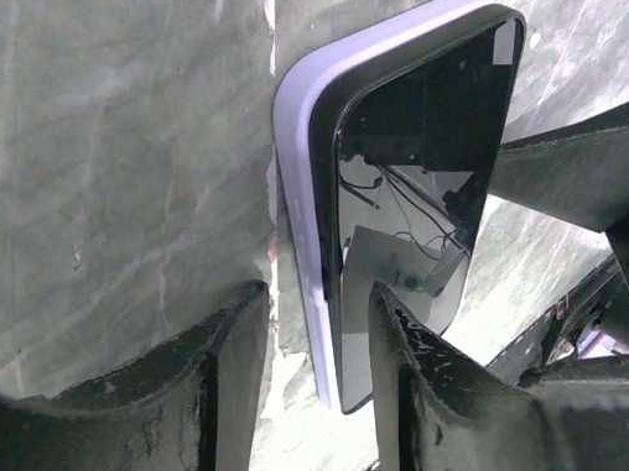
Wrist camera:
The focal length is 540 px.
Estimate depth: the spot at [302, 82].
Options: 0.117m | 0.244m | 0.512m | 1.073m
0.117m
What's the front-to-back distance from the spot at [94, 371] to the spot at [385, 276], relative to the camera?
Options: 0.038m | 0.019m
0.038m
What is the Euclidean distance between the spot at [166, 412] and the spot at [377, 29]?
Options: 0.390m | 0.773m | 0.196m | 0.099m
0.099m
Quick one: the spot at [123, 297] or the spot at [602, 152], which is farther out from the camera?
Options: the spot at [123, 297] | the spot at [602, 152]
the spot at [602, 152]
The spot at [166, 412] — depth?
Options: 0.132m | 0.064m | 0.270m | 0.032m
0.064m
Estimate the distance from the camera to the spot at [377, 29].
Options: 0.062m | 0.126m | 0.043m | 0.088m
0.126m
